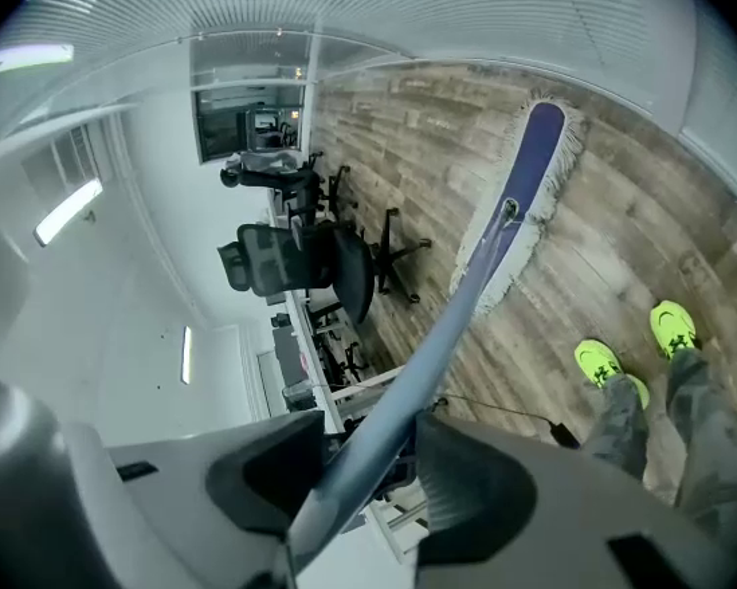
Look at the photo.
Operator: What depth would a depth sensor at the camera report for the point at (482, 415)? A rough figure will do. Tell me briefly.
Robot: Maybe 1.1 m.
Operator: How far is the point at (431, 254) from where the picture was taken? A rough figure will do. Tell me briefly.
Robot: I'd estimate 1.3 m.
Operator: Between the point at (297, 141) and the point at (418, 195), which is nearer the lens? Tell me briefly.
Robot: The point at (418, 195) is nearer the lens.
